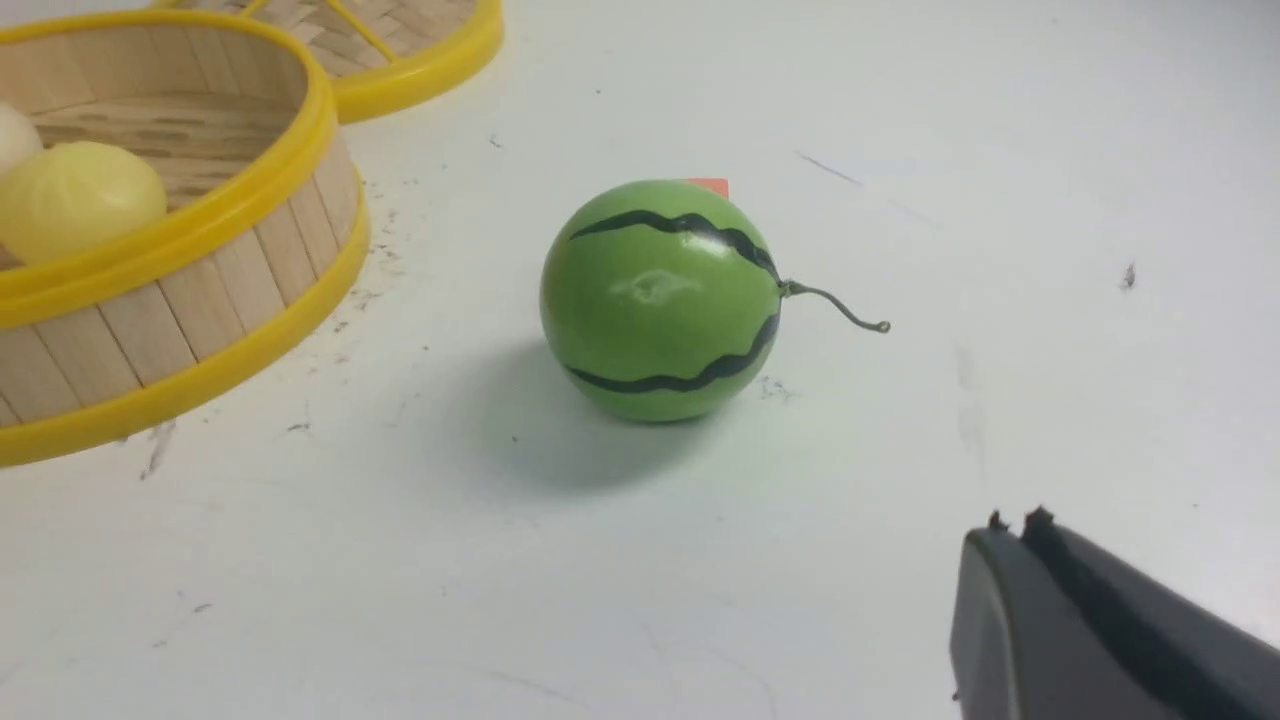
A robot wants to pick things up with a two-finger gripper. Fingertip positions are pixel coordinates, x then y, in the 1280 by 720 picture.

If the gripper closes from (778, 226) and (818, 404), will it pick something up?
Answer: No

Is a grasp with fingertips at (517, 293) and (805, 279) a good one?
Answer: Yes

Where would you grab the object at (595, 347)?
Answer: [[516, 306], [807, 297]]

